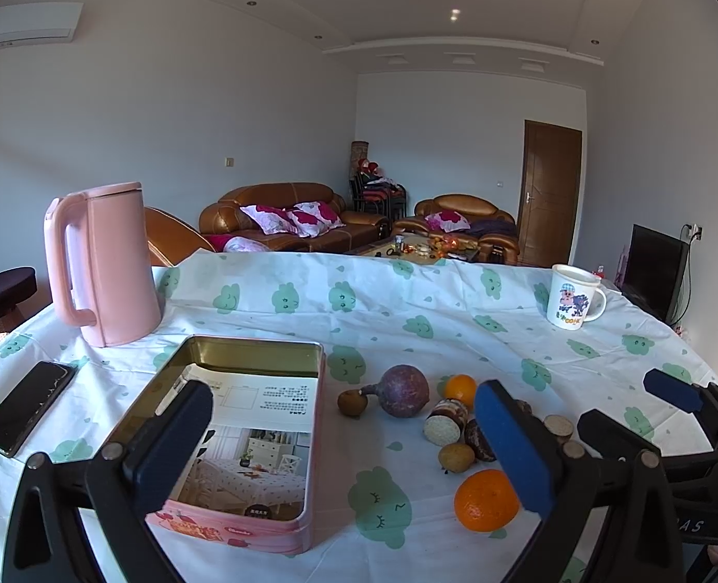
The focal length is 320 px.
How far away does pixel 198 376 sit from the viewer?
300 mm

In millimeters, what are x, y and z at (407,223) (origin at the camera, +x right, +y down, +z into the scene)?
(581, -801, 3653)

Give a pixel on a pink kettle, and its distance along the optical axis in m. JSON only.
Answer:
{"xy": [102, 265], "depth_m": 0.305}

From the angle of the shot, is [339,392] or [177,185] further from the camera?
[177,185]

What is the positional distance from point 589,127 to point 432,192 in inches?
103.39

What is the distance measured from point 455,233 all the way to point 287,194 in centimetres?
188.3

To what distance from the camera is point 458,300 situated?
1.771ft

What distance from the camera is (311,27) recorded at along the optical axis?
8.886ft

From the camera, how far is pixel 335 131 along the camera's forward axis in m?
4.112

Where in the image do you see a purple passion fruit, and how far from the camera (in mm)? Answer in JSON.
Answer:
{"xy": [403, 390], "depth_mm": 260}

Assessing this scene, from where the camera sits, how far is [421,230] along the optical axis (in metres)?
3.550

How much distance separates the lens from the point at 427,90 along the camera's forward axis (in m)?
3.933

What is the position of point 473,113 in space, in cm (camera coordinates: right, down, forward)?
(165.9, -251.5, 378.0)

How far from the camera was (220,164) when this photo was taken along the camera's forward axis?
2605 millimetres

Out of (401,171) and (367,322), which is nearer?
(367,322)

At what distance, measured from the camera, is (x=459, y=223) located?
11.569 feet

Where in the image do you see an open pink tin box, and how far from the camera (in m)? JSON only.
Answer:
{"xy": [253, 353], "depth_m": 0.316}

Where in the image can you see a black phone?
[27, 407]

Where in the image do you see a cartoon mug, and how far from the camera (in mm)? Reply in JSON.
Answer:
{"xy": [574, 296], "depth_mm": 450}

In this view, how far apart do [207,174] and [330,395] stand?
111.50 inches

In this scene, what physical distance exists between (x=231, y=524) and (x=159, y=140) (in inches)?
107.90

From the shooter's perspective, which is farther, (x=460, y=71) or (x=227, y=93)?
(x=460, y=71)
